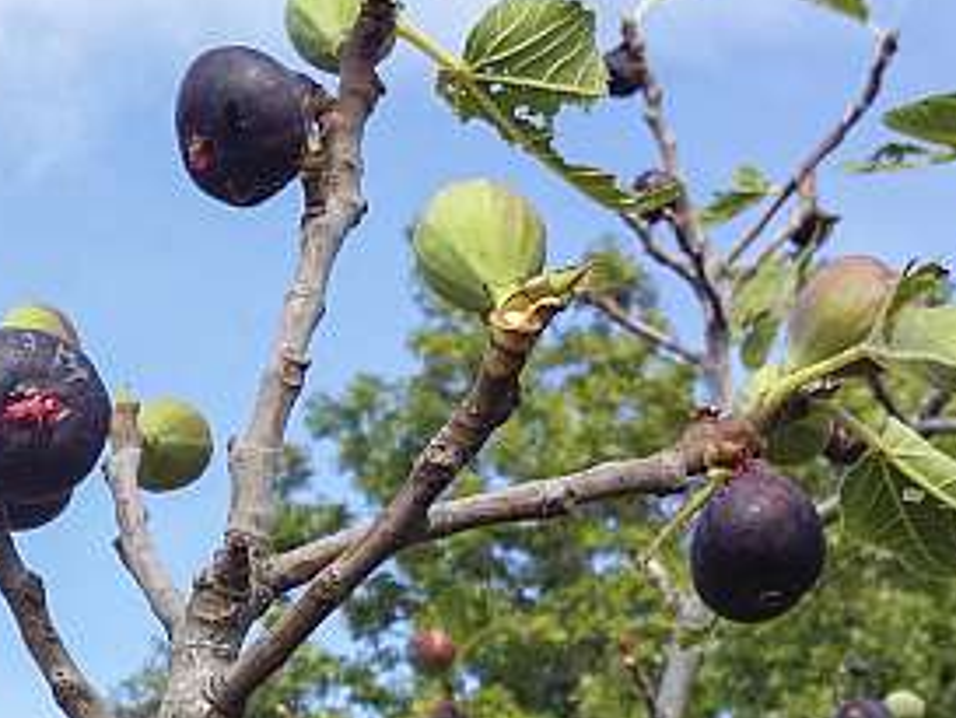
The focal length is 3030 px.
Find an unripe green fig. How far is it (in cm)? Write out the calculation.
Location: (481, 243)
Opposite edges: (421, 267), (541, 218)
Size in the image = √((541 - 421)² + (267 - 218)²) = 130 px
Physical size ≈ 3.4 cm
Distance from the camera = focal length · physical size / size in the image = 3030 · 3.4 / 130 = 79.2 cm
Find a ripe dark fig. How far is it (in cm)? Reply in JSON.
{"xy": [22, 415], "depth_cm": 78.1}
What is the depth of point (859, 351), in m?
0.813
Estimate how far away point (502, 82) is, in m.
0.826
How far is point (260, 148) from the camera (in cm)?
84.1
